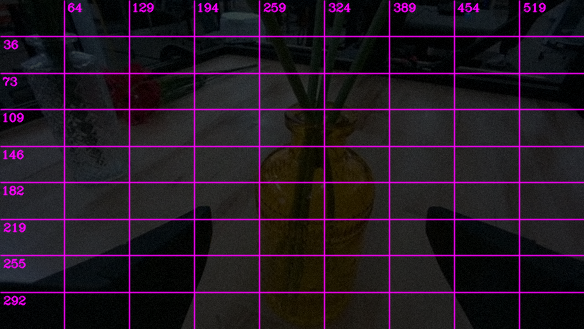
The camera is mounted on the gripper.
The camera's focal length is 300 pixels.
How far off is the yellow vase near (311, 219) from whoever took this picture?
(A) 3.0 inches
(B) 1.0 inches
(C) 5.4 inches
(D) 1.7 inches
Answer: C
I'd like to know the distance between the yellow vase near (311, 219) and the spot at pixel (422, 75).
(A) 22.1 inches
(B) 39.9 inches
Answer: A
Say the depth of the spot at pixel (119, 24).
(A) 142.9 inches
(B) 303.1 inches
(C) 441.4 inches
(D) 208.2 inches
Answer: A
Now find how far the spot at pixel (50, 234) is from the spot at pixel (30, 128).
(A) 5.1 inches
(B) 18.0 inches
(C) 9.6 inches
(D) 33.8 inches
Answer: C
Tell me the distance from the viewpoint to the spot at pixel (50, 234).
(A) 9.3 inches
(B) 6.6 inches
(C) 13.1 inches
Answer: A
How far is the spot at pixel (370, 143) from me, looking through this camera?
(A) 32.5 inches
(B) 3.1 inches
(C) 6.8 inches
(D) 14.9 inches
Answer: D
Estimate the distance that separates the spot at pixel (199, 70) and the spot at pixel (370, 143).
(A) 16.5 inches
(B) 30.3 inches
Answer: A
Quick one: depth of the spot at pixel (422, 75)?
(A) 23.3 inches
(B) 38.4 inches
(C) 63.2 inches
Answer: A
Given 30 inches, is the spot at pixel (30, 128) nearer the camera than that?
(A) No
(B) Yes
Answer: B
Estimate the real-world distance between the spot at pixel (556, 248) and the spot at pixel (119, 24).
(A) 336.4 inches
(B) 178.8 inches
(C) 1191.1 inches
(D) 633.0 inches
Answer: B
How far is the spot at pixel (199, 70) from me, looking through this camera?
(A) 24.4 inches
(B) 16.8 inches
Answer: A
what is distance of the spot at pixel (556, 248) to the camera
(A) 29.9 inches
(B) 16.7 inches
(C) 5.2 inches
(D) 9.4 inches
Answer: D
